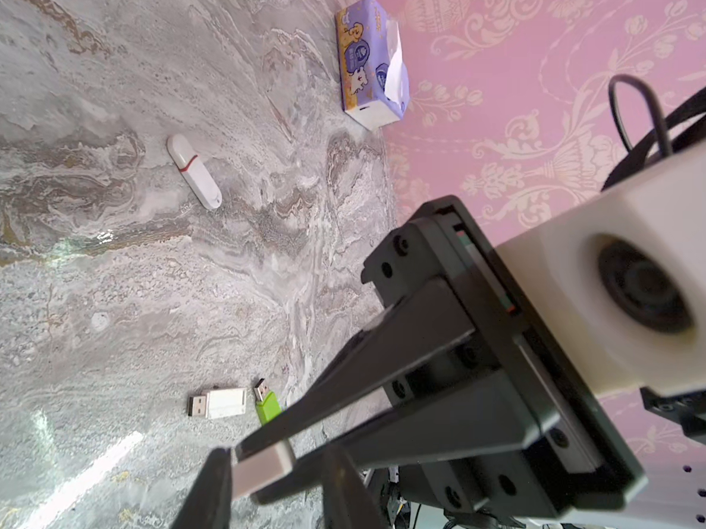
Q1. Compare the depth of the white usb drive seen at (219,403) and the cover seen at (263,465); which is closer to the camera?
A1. the cover

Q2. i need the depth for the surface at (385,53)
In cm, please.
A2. 52.6 cm

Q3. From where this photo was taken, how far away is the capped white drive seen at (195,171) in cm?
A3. 26.8 cm

